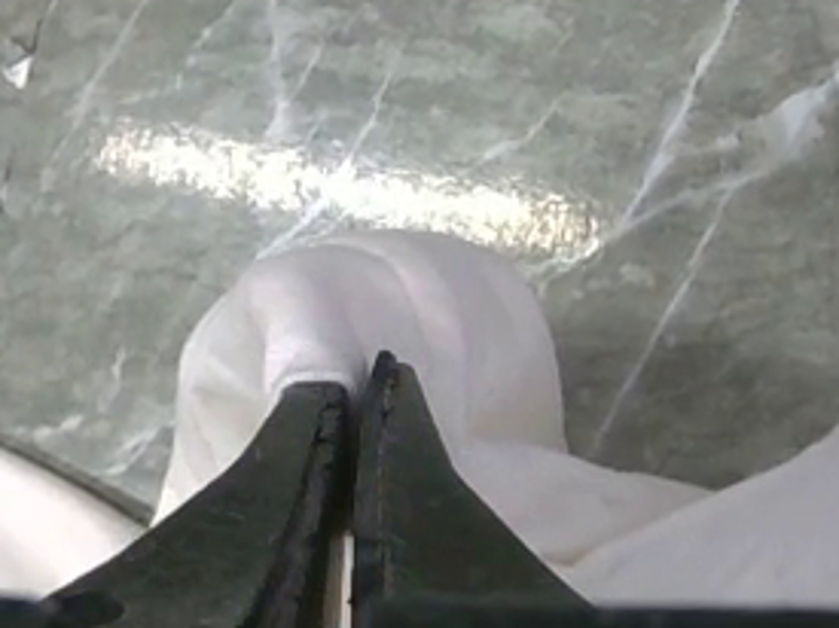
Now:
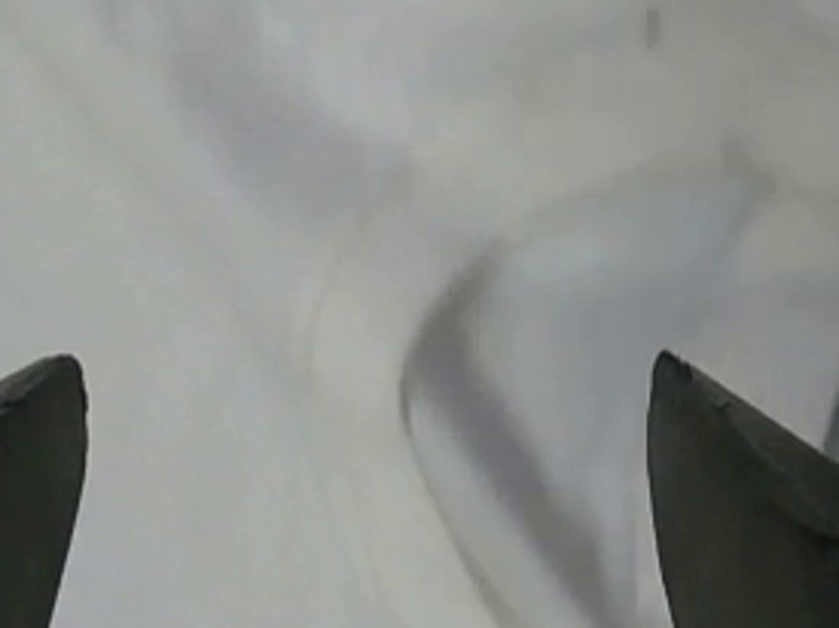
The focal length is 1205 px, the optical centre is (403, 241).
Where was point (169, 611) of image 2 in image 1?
hidden
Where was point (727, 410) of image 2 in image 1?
on the gripper
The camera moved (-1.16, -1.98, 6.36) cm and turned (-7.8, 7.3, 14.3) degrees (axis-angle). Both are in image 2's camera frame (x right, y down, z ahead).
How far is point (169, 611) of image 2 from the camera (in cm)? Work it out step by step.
In image 1: hidden, so can't triangulate
Estimated depth ≈ 27.6 cm
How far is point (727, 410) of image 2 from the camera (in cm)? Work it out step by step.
In image 1: it moves with the camera, so can't triangulate
Estimated depth ≈ 12.1 cm
